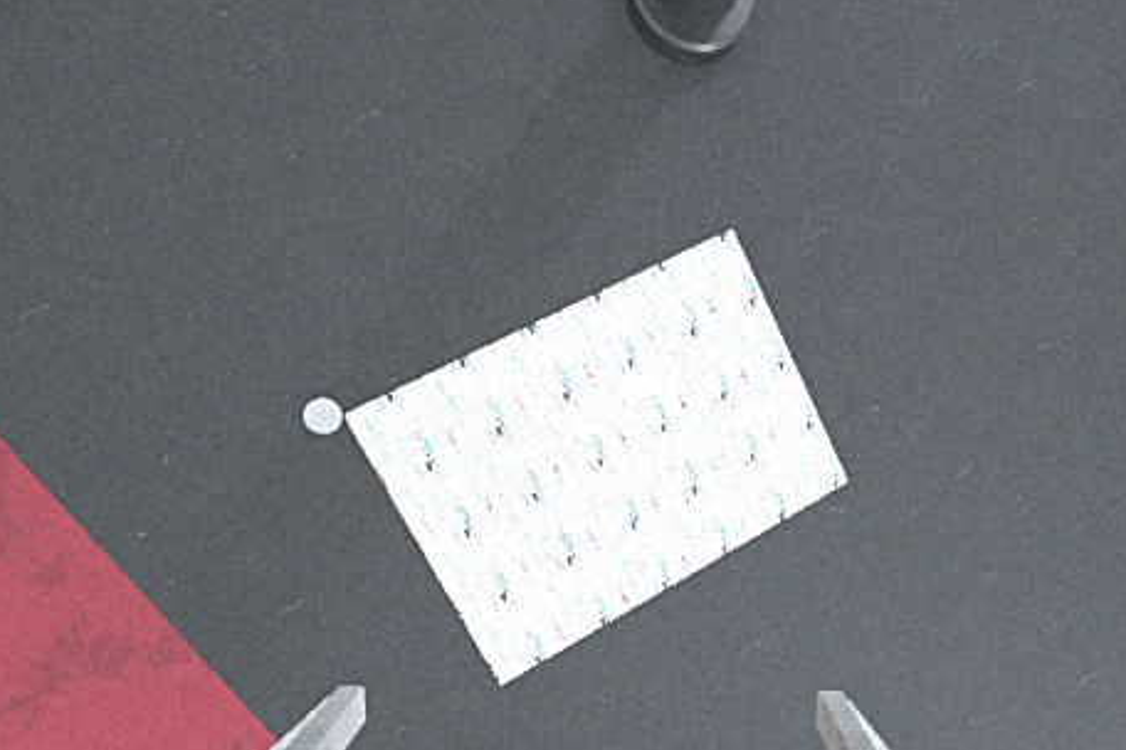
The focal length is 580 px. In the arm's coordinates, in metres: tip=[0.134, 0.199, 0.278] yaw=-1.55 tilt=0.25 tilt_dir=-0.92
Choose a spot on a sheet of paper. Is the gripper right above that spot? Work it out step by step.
Sheet of paper: at (601, 452)
Spot straight below the gripper: (541, 522)
Error right in the image ≈ 0.042 m
Error up in the image ≈ 0.049 m
Image right, in the arm's axes = (cos(yaw), sin(yaw)) = (cos(-1.55), sin(-1.55)) = (0.021, -1.000)
Image up, in the arm's axes = (-sin(yaw), cos(yaw)) = (1.000, 0.021)
Move = error right × image right + error up × image up = 0.042 × (0.021, -1.000) + 0.049 × (1.000, 0.021) = (0.050, -0.041) m
Goal = tip + move = (0.134, 0.199) + (0.050, -0.041) = (0.184, 0.158) m
Distance to move = √(0.050² + (-0.041)²) = 0.065 m
Lined up (within 0.02 m)? 0.065 ≥ 0.02, so no
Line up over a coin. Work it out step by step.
Coin: at (322, 415)
Spot straight below the gripper: (541, 522)
Error right in the image ≈ -0.138 m
Error up in the image ≈ 0.072 m
Image right, in the arm's axes = (cos(yaw), sin(yaw)) = (cos(-1.55), sin(-1.55)) = (0.021, -1.000)
Image up, in the arm's axes = (-sin(yaw), cos(yaw)) = (1.000, 0.021)
Move = error right × image right + error up × image up = -0.138 × (0.021, -1.000) + 0.072 × (1.000, 0.021) = (0.069, 0.140) m
Goal = tip + move = (0.134, 0.199) + (0.069, 0.140) = (0.203, 0.339) m
Distance to move = √(0.069² + 0.140²) = 0.156 m
Already lined up (within 0.02 m)? 0.156 ≥ 0.02, so no
